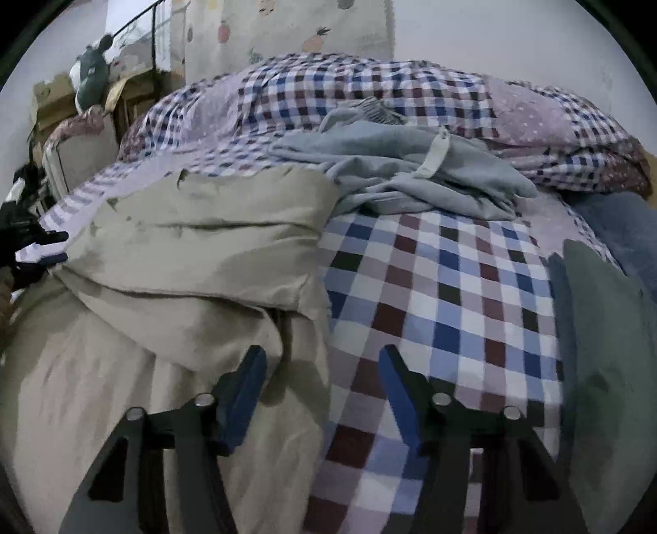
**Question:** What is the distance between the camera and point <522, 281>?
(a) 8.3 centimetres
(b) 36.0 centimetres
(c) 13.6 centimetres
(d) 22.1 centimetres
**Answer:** d

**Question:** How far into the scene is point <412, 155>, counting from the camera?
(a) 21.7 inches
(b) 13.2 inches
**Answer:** b

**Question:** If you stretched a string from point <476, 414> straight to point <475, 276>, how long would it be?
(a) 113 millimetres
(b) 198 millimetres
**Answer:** b

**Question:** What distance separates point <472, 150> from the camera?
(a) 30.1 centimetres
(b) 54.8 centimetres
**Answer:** a

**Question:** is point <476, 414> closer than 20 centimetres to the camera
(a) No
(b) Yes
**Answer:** b

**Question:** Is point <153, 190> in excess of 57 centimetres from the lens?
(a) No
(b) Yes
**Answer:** a

